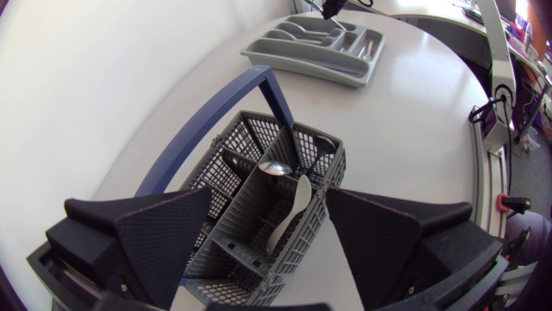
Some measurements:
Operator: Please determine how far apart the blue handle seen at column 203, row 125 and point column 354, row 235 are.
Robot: 11.3 cm or so.
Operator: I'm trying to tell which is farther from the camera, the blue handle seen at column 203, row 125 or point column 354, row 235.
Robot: The more distant is the blue handle seen at column 203, row 125.
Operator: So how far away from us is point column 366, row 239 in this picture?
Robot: Estimated at 6.5 cm.
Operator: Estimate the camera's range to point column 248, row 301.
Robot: Point column 248, row 301 sits about 13.7 cm away.
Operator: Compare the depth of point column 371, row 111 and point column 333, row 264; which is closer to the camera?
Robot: Point column 333, row 264 sits closer.
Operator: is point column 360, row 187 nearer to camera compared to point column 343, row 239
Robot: No.
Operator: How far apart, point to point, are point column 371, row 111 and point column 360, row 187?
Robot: Somewhere around 16.4 cm.
